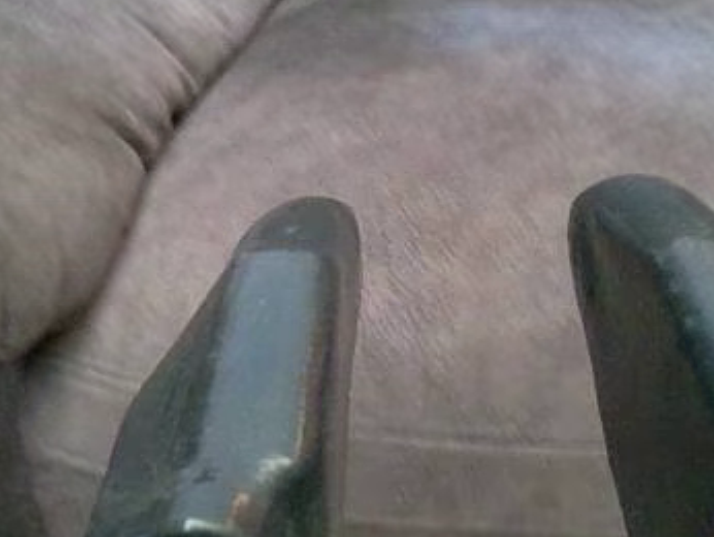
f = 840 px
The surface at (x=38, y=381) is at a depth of 35.0 cm.
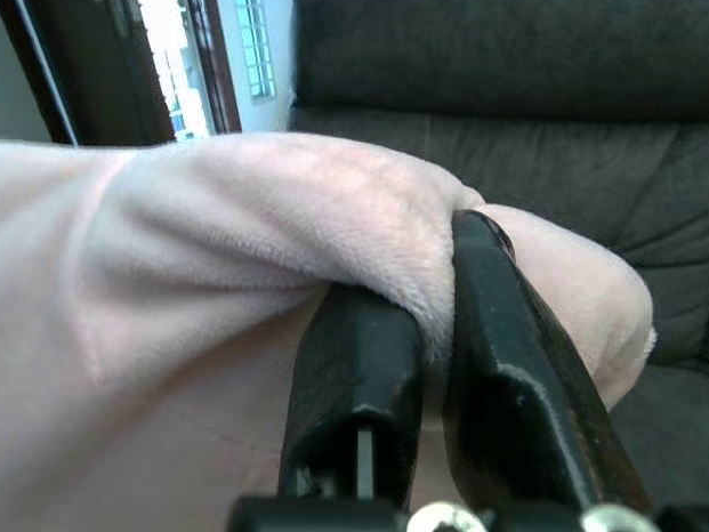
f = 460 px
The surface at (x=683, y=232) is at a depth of 60.0 cm.
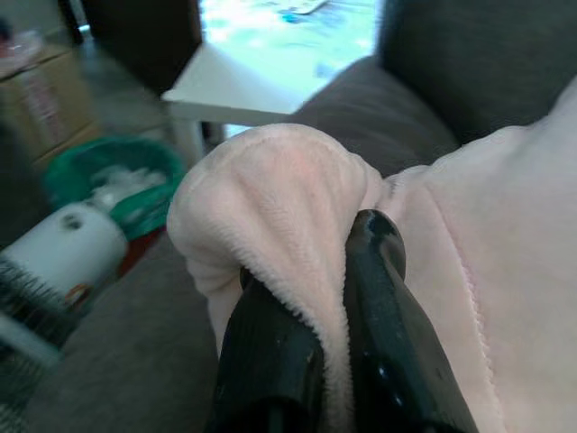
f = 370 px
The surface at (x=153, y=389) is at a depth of 22.4 cm.
